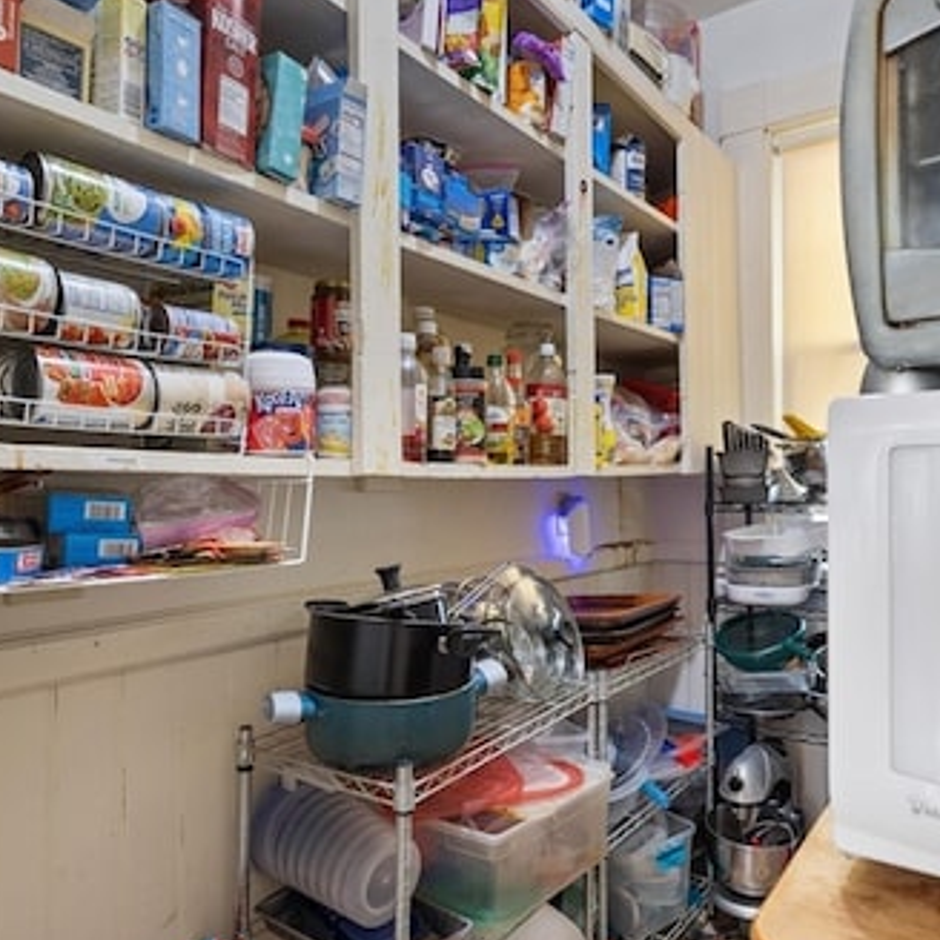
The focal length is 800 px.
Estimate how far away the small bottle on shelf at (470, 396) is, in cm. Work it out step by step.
Opposite edges: (463, 343), (470, 461)
Physical size ≈ 20.1 cm
Apparent size = √((470 - 463)² + (461 - 343)²) = 118 px
Distance = focal length × physical size / apparent size = 800 × 20.1 / 118 = 136.3 cm
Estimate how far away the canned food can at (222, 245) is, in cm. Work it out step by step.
Opposite edges: (218, 208), (218, 278)
Physical size ≈ 7.7 cm
Apparent size = 278 - 208 = 70 px
Distance = focal length × physical size / apparent size = 800 × 7.7 / 70 = 88.0 cm
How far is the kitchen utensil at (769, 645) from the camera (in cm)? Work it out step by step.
Opposite edges: (714, 644), (809, 639)
Physical size ≈ 23.6 cm
Apparent size = √((809 - 714)² + (644 - 639)²) = 95 px
Distance = focal length × physical size / apparent size = 800 × 23.6 / 95 = 198.7 cm
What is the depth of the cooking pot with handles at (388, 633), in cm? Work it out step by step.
Opposite edges: (307, 631), (497, 631)
Physical size ≈ 24.8 cm
Apparent size = 497 - 307 = 190 px
Distance = focal length × physical size / apparent size = 800 × 24.8 / 190 = 104.4 cm
